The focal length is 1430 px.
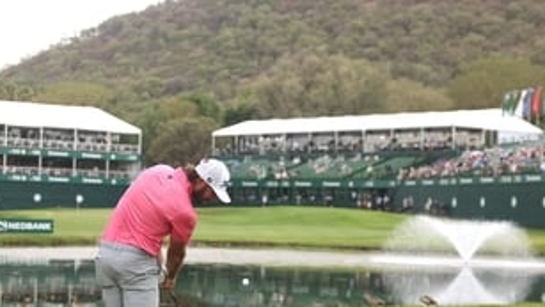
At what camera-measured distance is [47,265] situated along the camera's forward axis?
48.3 meters

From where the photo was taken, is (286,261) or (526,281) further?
(286,261)

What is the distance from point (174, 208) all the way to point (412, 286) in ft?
100

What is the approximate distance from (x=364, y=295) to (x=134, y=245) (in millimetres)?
26812

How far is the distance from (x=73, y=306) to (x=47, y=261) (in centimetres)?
1863

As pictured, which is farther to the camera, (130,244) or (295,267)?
(295,267)

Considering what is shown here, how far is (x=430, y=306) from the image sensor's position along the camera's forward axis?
1185 inches

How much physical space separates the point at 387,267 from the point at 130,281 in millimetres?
41234

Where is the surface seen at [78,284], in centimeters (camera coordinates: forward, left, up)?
(3920, 531, -361)

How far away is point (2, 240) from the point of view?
62729 millimetres

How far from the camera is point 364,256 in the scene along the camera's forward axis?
5951 centimetres

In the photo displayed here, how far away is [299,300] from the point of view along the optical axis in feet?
115

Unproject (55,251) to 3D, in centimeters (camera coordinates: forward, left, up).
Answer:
(5833, 885, -399)

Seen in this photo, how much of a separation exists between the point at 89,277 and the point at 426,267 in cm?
1462

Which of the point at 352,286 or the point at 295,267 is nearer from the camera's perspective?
the point at 352,286

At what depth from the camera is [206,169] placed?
418 inches

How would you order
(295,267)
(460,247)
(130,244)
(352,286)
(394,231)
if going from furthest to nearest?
(394,231)
(460,247)
(295,267)
(352,286)
(130,244)

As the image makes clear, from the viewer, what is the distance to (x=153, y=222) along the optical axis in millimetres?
10508

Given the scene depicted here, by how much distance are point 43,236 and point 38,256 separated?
37.5 feet

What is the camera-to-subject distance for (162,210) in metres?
10.5

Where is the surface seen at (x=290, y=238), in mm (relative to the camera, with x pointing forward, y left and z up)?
(72342, -899, -4316)

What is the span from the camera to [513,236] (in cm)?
7327

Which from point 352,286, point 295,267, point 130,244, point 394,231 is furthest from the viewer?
point 394,231
